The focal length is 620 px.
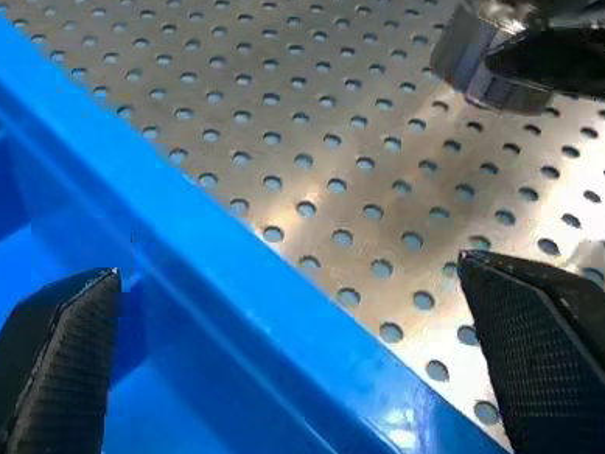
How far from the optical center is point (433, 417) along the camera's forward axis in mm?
91

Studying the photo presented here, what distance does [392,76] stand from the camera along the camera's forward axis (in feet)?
0.83

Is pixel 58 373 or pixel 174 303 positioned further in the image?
pixel 174 303

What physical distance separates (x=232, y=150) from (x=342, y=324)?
12.9 cm

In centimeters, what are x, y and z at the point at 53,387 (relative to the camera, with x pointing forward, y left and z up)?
(7.1, 3.0, -1.9)

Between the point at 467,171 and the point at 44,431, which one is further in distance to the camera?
the point at 467,171

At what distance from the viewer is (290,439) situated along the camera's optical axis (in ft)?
0.36

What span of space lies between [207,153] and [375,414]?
14.2 centimetres

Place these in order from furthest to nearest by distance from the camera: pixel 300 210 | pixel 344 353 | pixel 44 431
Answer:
pixel 300 210
pixel 344 353
pixel 44 431

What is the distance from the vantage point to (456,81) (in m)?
0.19

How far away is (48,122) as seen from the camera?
0.12 meters

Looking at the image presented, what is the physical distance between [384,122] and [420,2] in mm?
91

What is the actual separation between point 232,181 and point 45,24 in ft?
0.40

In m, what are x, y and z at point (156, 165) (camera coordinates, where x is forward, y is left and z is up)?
(0.116, 0.028, 0.012)

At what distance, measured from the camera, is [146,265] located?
11.8 centimetres

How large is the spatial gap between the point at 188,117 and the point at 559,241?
5.33 inches

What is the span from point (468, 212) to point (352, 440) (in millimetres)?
134

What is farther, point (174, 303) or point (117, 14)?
point (117, 14)

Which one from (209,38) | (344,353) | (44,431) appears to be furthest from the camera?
(209,38)

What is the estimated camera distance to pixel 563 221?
21.9cm

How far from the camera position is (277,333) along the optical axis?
9.7 cm

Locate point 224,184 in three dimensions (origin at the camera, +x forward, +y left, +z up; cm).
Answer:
(20.7, 2.7, 1.4)

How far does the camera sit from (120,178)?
0.371ft
